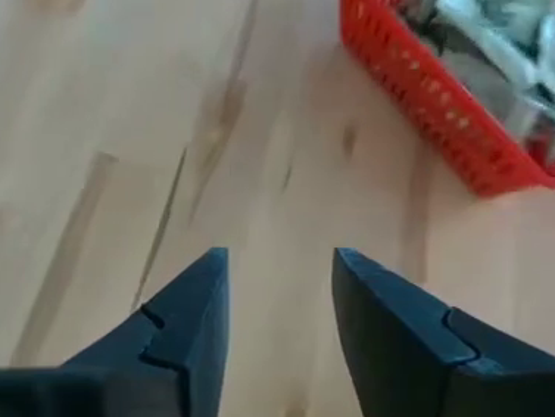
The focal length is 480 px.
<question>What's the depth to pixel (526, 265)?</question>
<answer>246 mm</answer>
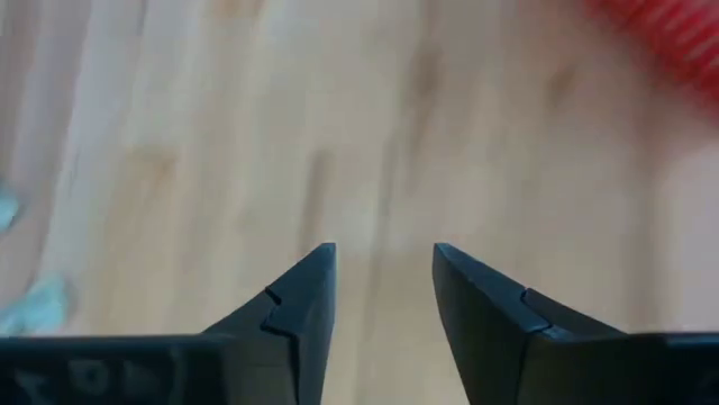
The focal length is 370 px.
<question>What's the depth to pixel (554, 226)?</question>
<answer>179 mm</answer>
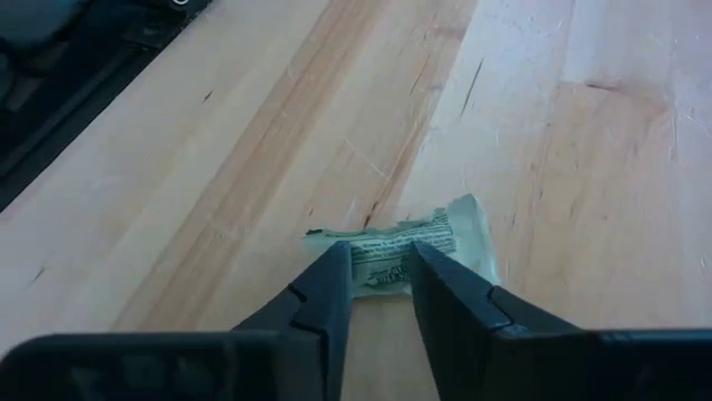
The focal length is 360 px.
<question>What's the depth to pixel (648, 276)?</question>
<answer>109 mm</answer>
